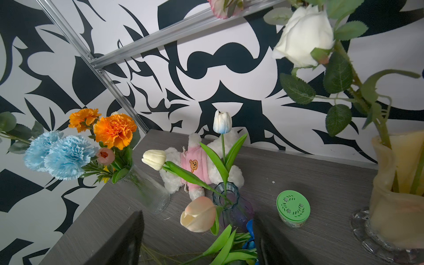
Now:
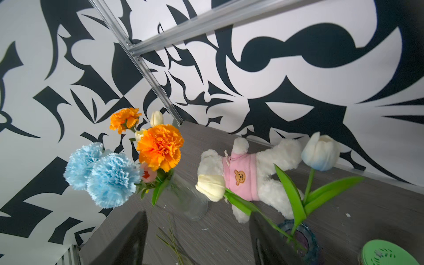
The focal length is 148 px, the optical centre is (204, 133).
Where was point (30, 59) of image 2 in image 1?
out of view
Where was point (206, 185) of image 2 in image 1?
[149, 155]
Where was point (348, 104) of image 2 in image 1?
[261, 98]
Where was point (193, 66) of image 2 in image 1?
[152, 76]
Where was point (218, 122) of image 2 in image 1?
[180, 126]
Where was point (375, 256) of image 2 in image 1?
[284, 202]
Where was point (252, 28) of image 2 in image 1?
[191, 45]
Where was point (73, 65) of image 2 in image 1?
[29, 75]
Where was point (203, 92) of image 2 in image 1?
[163, 99]
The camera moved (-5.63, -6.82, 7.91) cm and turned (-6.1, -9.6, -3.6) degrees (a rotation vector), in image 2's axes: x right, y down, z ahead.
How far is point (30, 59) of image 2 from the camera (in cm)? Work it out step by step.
In image 1: out of view, so can't triangulate
Estimated depth ≈ 46.1 cm
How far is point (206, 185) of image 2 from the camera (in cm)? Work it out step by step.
In image 1: (149, 155)
Lens distortion: small
With the camera's turn undone = (149, 155) rotated by (6.1, 9.6, 3.6) degrees = (175, 136)
Shift in y = 136 − 185 = -49 px
Pixels from centre = 136 − 133 = 3 px
Depth = (focal length × move down − pixels from centre × move ahead) / shift = (148 × (-6.82) − 3 × 7.91) / (-49) = (-1009.36 − 23.73) / (-49) = -1033.09 / (-49) = 21.1 cm
